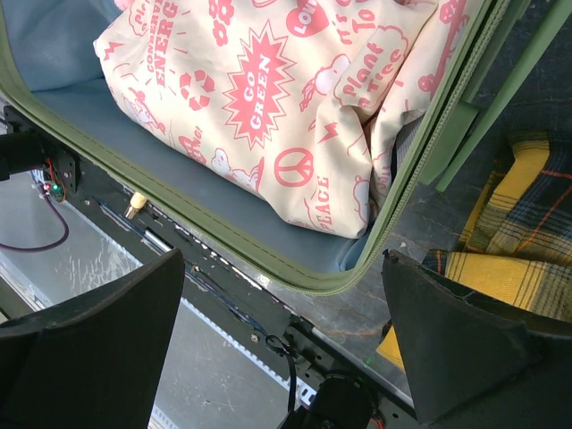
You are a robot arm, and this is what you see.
Prompt: Can you tell if the yellow plaid cloth @ (x=527, y=259) is more than 100 mm away from the camera? Answer yes or no. If it isn't there, say "NOT_FOUND".
Response: yes

Prompt: What's the z-distance of pixel (x=224, y=162) from the camera? Tell me briefly.
Response: Maybe 280 mm.

Prompt: Compute the norm of the vector from pixel (x=297, y=383) to pixel (x=29, y=175). Tell me briefly.
Response: Estimated: 612 mm.

